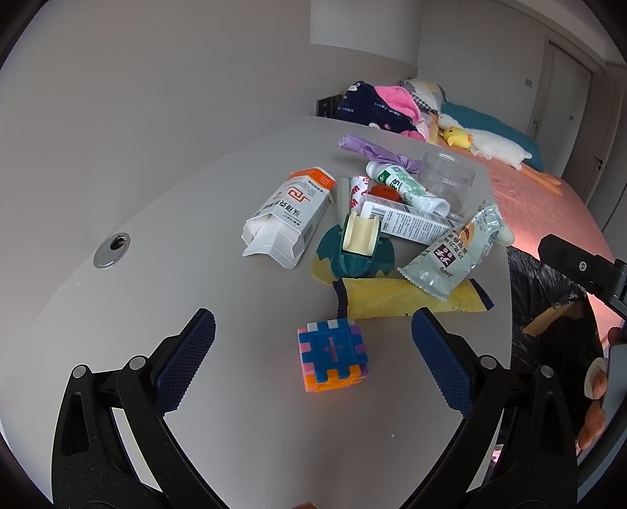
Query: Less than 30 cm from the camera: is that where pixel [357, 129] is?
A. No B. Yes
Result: A
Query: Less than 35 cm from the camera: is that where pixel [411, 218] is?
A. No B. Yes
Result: B
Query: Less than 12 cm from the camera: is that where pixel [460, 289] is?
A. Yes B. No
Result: B
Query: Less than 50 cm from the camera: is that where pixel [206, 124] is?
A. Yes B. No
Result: A
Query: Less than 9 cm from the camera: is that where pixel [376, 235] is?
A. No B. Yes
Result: A
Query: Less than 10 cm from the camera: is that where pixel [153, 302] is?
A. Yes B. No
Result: B
